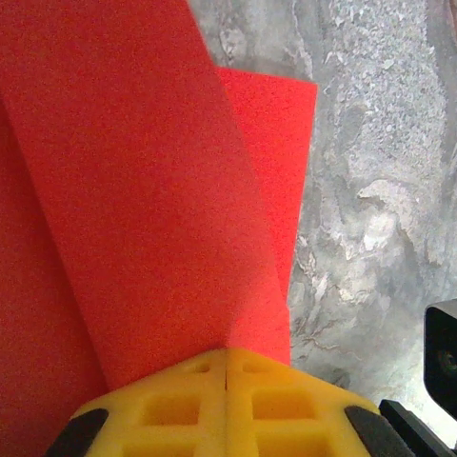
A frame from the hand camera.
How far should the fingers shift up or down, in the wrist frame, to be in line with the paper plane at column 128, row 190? up: 5.2 centimeters
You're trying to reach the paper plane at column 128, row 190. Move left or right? left
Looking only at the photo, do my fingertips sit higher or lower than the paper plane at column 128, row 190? lower
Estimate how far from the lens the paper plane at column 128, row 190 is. about 5.8 centimeters
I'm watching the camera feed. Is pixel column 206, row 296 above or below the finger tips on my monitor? above
